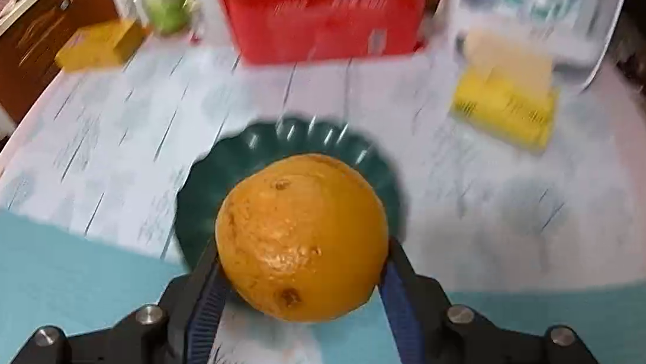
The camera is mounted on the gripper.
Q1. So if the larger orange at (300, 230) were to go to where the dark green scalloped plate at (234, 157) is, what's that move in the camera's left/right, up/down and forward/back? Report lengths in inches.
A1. 3.2 in left; 0.5 in up; 12.9 in forward.

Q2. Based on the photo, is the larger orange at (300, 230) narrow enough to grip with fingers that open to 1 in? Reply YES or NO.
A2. NO.

